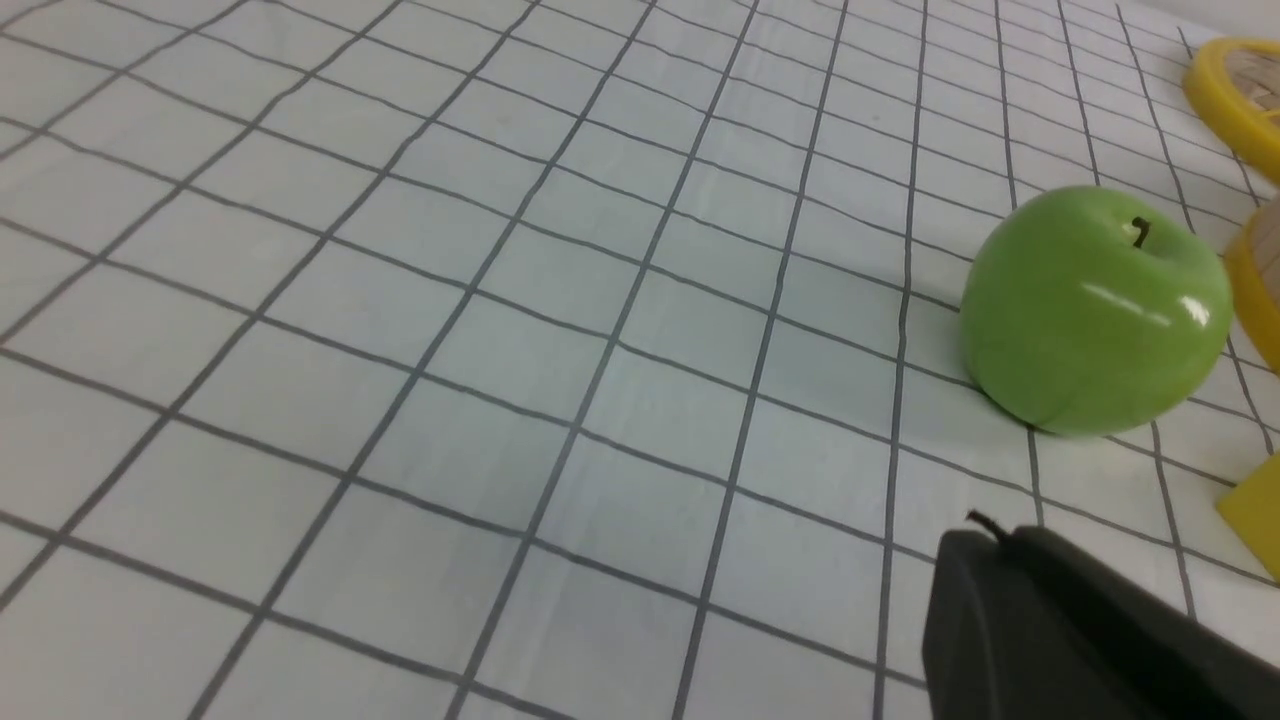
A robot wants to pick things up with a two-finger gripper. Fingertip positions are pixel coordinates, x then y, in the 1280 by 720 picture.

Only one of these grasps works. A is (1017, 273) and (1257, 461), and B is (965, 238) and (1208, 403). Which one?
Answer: B

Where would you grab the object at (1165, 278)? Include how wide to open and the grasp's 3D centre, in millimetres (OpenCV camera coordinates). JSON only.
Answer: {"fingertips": [[968, 235], [1210, 399]], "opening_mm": 90, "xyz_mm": [144, -19, 297]}

